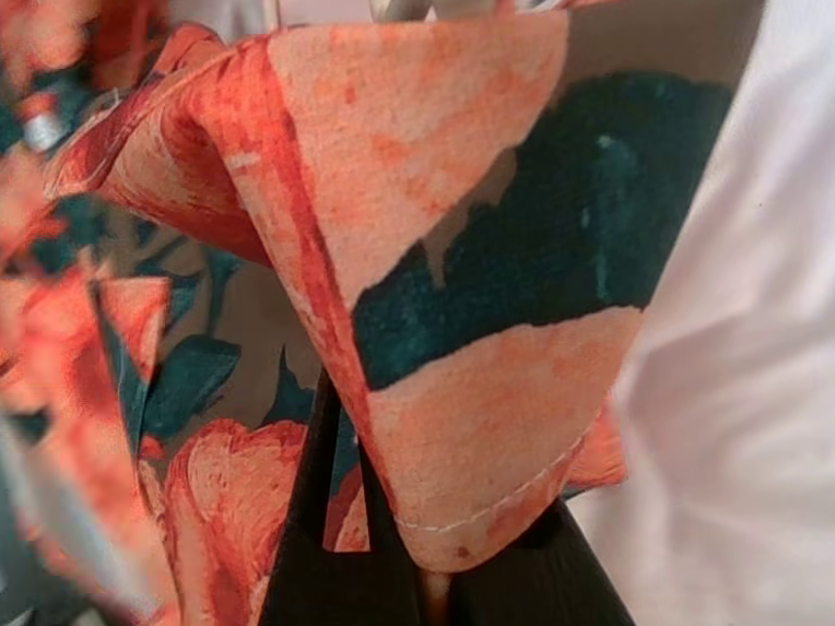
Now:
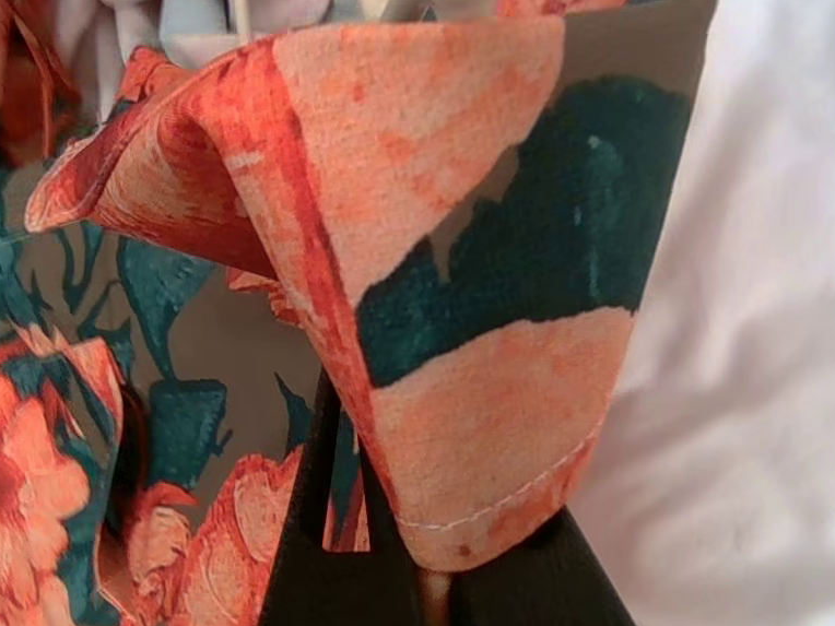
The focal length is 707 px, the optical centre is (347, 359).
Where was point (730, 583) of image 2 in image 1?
[811, 490]
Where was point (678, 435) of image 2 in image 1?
[775, 360]
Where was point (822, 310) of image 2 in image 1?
out of view
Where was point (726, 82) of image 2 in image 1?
out of view
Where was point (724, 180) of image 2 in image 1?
out of view
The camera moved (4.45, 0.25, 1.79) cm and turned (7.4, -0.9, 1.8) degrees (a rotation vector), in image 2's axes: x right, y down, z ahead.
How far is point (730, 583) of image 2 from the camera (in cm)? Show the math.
Same point in image 1: (811, 490)
Lens distortion: small
Corrected for the turn = (811, 490) rotated by (-7.4, 0.9, -1.8) degrees = (848, 574)
Disparity in x = 848 - 730 = 118 px
Pixels from centre = 848 - 347 = 501 px
Depth = (focal length × move right - pixels from centre × move ahead) / disparity = (707 × 4.45 - 501 × 1.79) / 118 = (3146.15 - 896.79) / 118 = 2249.36 / 118 = 19.1 cm
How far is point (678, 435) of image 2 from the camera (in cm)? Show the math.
Same point in image 1: (775, 360)
Lens distortion: small
Corrected for the turn = (775, 360) rotated by (-7.4, 0.9, -1.8) degrees = (795, 438)
Disparity in x = 795 - 678 = 117 px
Pixels from centre = 795 - 347 = 448 px
Depth = (focal length × move right - pixels from centre × move ahead) / disparity = (707 × 4.45 - 448 × 1.79) / 117 = (3146.15 - 801.92) / 117 = 2344.23 / 117 = 20.0 cm
